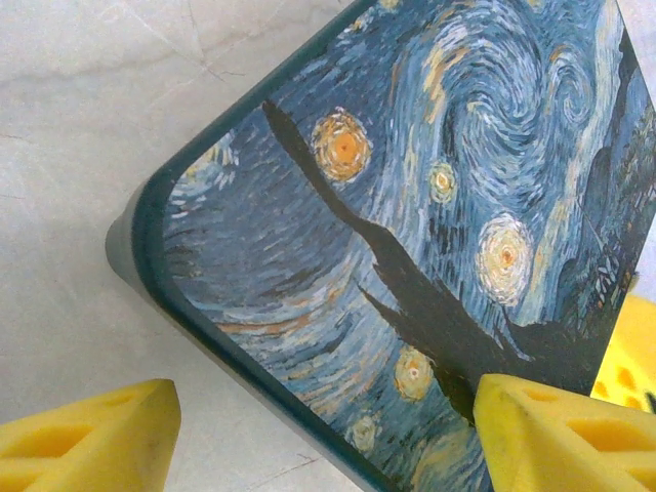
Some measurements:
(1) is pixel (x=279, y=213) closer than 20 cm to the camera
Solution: yes
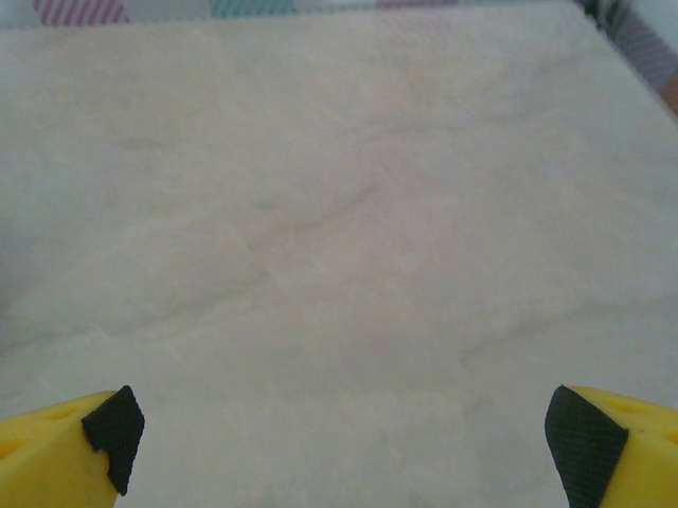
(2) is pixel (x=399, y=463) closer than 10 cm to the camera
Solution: no
